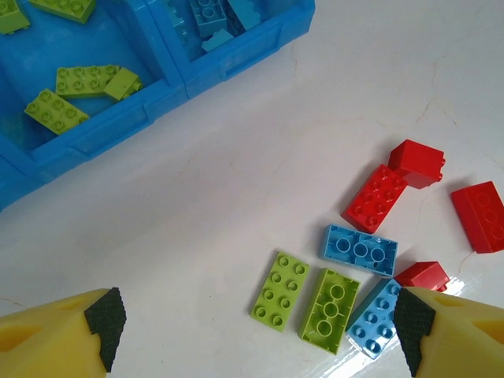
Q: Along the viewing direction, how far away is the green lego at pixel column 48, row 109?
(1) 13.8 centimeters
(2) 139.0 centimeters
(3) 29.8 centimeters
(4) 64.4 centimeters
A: (3) 29.8 centimeters
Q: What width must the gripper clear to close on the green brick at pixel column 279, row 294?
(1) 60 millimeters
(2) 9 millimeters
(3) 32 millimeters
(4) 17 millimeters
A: (3) 32 millimeters
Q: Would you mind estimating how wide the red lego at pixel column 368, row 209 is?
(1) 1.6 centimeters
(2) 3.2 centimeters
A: (2) 3.2 centimeters
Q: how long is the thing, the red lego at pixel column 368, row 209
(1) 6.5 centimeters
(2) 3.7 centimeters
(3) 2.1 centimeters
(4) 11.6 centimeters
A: (1) 6.5 centimeters
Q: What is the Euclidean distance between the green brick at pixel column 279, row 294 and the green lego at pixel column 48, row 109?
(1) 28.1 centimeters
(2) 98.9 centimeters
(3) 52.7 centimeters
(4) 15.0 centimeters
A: (1) 28.1 centimeters
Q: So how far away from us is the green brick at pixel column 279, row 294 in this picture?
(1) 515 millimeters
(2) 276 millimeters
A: (2) 276 millimeters
